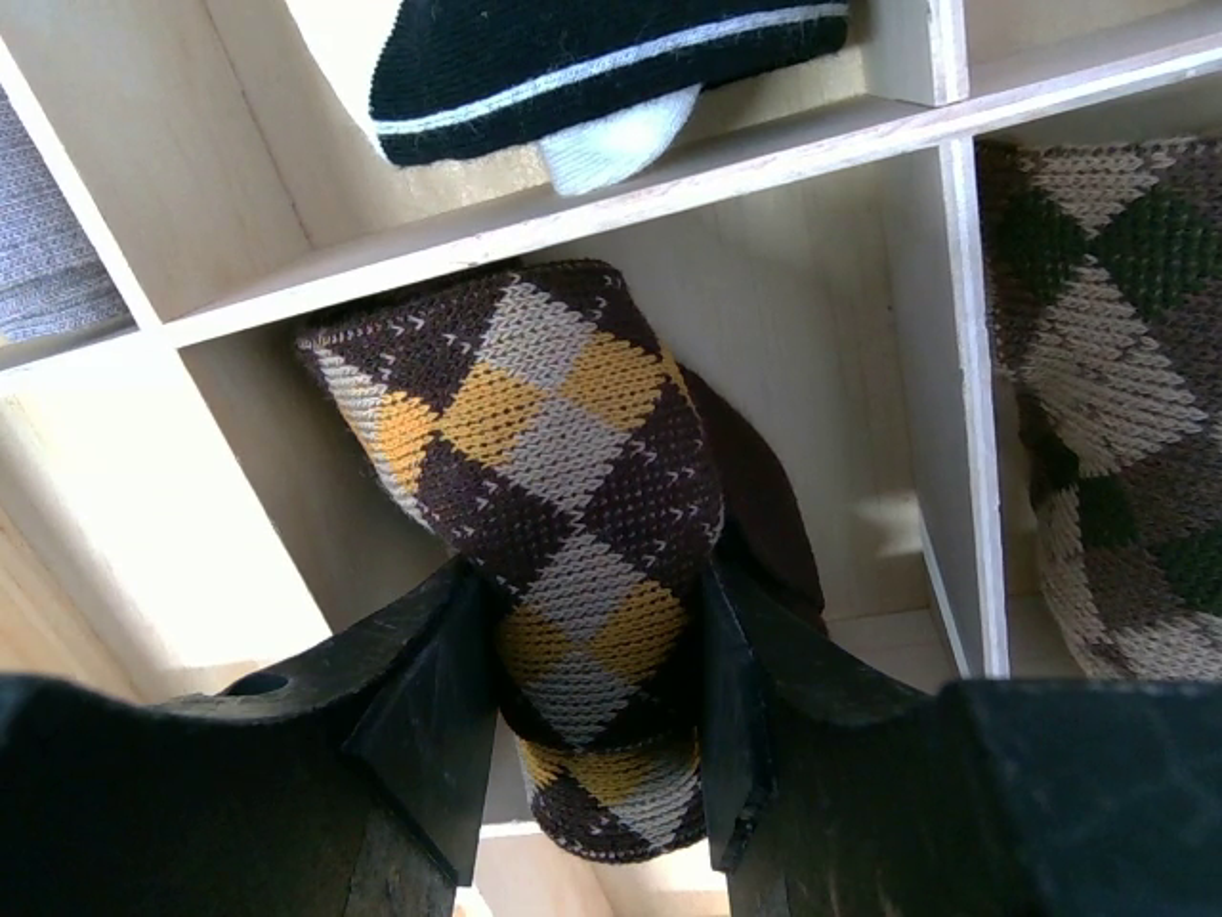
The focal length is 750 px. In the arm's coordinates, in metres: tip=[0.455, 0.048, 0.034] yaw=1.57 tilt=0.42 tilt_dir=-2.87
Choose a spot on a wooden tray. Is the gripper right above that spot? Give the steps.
Wooden tray: pixel (573, 209)
Going straight down, the gripper lands at: (599, 548)
Gap right in the picture ≈ 0.003 m
Gap up in the picture ≈ 0.069 m
Picture right, in the arm's axes = (cos(yaw), sin(yaw)) = (cos(1.57), sin(1.57)) = (0.001, 1.000)
Picture up, in the arm's axes = (-sin(yaw), cos(yaw)) = (-1.000, 0.001)
Move = gap right * picture right + gap up * picture up = 0.003 * (0.001, 1.000) + 0.069 * (-1.000, 0.001) = (-0.069, 0.003) m
Goal = tip + move = (0.455, 0.048) + (-0.069, 0.003) = (0.386, 0.051) m
Distance to move = sqrt((-0.069)^2 + 0.003^2) = 0.069 m
Lined up (within 0.02 m)? 0.069 >= 0.02, so no
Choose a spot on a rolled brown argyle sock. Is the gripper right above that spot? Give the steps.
Rolled brown argyle sock: pixel (554, 440)
Going straight down, the gripper lands at: (599, 548)
Gap right in the picture ≈ -0.001 m
Gap up in the picture ≈ 0.037 m
Picture right, in the arm's axes = (cos(yaw), sin(yaw)) = (cos(1.57), sin(1.57)) = (0.001, 1.000)
Picture up, in the arm's axes = (-sin(yaw), cos(yaw)) = (-1.000, 0.001)
Move = gap right * picture right + gap up * picture up = -0.001 * (0.001, 1.000) + 0.037 * (-1.000, 0.001) = (-0.037, -0.001) m
Goal = tip + move = (0.455, 0.048) + (-0.037, -0.001) = (0.418, 0.047) m
Distance to move = sqrt((-0.037)^2 + (-0.001)^2) = 0.037 m
Lined up (within 0.02 m)? 0.037 >= 0.02, so no
